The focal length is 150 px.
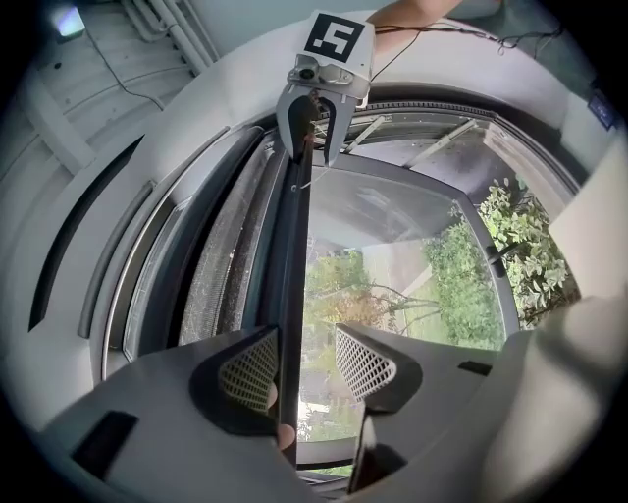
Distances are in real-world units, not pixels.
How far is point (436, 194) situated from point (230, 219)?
69.7cm

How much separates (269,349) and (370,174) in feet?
1.75

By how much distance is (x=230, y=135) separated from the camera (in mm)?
377

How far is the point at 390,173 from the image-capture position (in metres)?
0.44

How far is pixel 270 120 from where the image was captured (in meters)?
0.35

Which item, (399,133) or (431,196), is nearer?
(399,133)

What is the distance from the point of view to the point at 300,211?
0.14 m

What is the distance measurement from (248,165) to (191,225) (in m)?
0.17

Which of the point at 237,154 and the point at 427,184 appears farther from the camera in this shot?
the point at 427,184

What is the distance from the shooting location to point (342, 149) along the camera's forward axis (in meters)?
0.41

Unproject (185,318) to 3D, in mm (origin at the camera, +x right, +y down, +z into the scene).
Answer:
(-139, 74, 127)

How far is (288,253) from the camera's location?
0.387 ft

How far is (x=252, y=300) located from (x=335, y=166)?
465mm

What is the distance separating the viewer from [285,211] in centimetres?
13.5

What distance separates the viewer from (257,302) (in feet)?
0.34

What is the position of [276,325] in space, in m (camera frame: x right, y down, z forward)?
(-0.025, 0.052, 0.096)

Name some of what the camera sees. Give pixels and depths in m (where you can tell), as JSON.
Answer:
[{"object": "screen bar", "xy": [291, 286], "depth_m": 0.109}, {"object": "lamp", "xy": [68, 20]}]

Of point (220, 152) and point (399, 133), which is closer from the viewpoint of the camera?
point (399, 133)
